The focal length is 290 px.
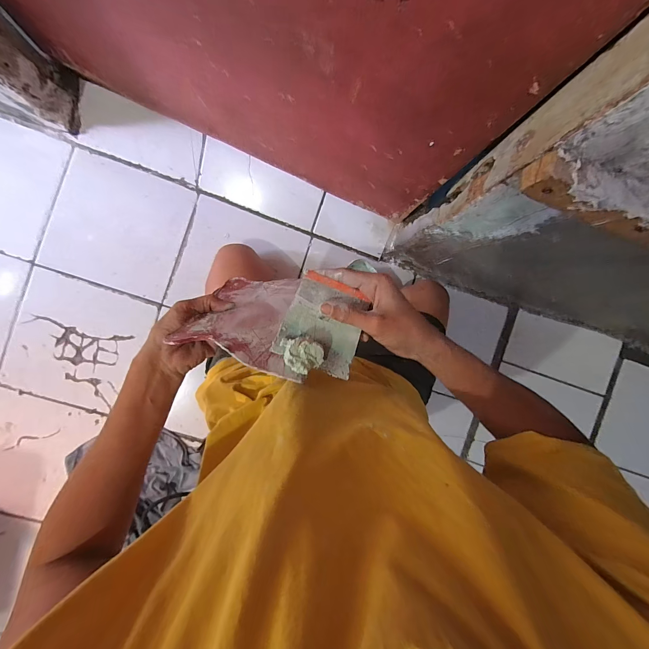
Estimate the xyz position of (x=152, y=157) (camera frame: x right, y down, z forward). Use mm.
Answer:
(-409, -398, 694)

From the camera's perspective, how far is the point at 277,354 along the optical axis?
0.901ft

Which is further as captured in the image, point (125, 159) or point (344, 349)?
point (125, 159)

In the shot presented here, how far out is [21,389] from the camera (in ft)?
2.282

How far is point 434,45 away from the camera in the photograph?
29.0 cm

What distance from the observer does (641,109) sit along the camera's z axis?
0.688ft

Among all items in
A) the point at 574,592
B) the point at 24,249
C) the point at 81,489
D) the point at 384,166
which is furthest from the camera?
the point at 24,249

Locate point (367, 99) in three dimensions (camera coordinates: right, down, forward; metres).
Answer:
(0.058, -0.303, 0.392)

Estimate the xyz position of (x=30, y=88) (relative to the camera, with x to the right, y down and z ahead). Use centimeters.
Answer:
(-57.1, -45.9, 56.5)

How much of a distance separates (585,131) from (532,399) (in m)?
0.259

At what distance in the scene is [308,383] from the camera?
36.3 cm

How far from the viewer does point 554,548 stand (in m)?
0.189

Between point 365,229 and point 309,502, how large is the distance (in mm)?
675

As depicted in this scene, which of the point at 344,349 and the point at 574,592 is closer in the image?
the point at 574,592

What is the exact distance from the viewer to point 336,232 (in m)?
0.762

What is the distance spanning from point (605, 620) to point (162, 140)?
949 millimetres

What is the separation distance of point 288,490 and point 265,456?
0.046 m

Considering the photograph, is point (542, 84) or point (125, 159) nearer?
point (542, 84)

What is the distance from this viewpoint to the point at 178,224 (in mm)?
723

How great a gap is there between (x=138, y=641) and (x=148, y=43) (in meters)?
0.704

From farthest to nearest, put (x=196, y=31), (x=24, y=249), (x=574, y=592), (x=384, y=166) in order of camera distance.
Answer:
(x=24, y=249)
(x=384, y=166)
(x=196, y=31)
(x=574, y=592)

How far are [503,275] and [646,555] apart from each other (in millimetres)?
745

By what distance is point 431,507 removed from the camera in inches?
8.27
